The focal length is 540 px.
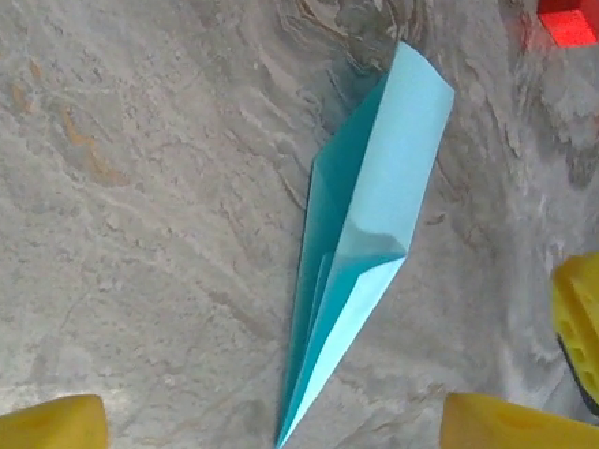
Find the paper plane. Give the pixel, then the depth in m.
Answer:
(360,236), 0.257 m

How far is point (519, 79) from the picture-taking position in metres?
0.413

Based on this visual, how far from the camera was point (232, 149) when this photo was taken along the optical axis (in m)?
0.211

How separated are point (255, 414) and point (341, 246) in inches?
3.38

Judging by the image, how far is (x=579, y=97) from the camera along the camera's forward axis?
525mm

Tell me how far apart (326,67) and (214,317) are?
123mm

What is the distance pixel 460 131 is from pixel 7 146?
0.280 metres

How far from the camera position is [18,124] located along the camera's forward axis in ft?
0.489

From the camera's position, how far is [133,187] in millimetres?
180

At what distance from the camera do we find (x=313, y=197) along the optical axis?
0.250 metres

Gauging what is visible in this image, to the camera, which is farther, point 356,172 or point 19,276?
point 356,172

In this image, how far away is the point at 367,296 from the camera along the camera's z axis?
270mm

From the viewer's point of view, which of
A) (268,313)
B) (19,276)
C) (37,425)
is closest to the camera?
(37,425)

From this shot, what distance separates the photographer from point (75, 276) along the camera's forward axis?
0.169 meters

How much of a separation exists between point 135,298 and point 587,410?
728 millimetres

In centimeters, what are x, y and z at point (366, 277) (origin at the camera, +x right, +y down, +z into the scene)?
(3.2, 2.6, 26.1)

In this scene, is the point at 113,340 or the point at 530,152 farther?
the point at 530,152

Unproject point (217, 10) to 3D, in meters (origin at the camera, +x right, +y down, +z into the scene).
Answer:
(-0.030, -0.080, 0.196)
